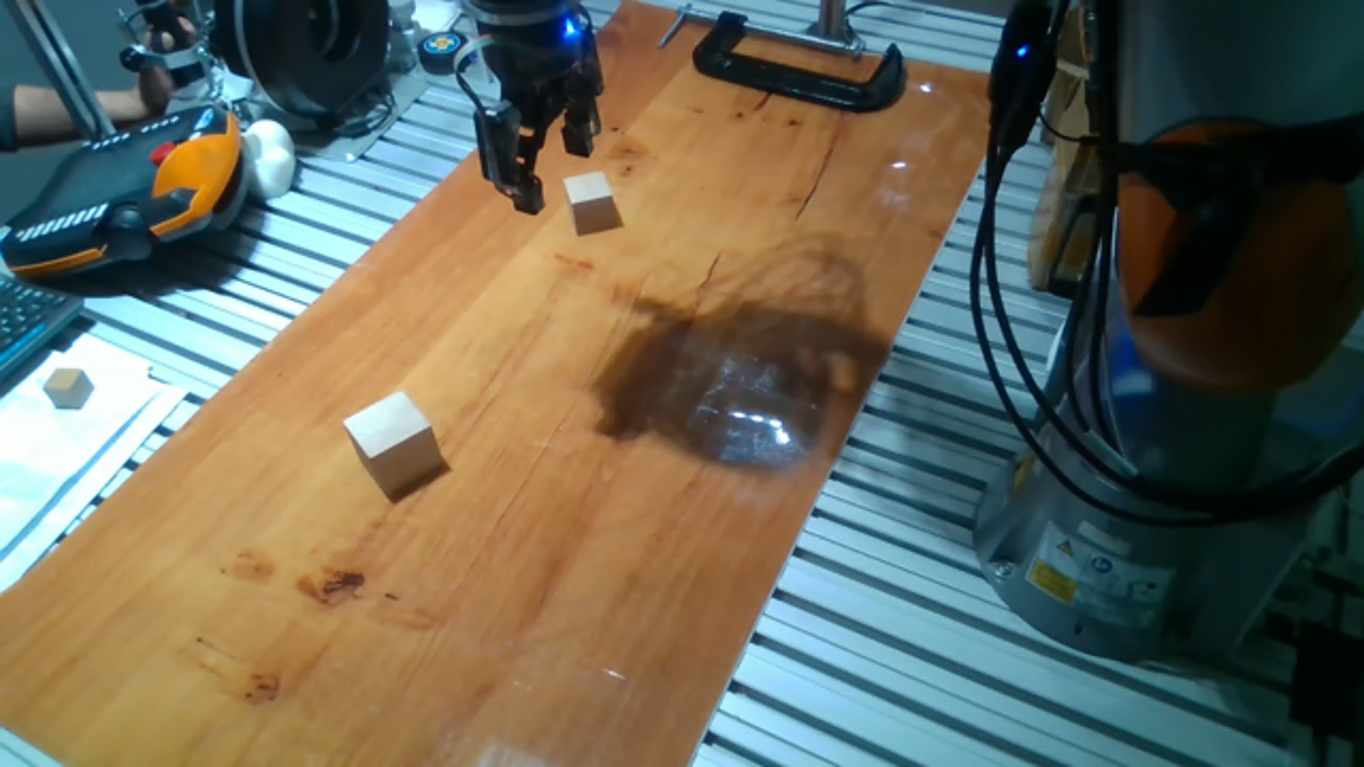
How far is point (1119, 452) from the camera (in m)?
0.67
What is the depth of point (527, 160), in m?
0.77
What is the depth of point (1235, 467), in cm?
64.9
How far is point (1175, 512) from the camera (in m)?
0.66
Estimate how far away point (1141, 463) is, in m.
0.66
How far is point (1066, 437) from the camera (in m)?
0.69
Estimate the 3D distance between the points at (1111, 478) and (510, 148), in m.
0.49
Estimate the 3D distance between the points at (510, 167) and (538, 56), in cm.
8.6
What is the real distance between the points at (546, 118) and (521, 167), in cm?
4.3
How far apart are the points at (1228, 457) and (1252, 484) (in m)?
0.03
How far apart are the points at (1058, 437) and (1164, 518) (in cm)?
8.7
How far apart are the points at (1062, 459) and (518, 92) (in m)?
0.48
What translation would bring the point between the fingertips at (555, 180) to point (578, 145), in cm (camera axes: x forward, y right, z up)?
1.9, 1.8, 3.4
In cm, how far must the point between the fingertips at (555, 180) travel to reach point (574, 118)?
5.5
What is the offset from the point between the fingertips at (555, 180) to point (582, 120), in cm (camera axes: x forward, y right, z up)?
-0.4, 2.4, 5.0
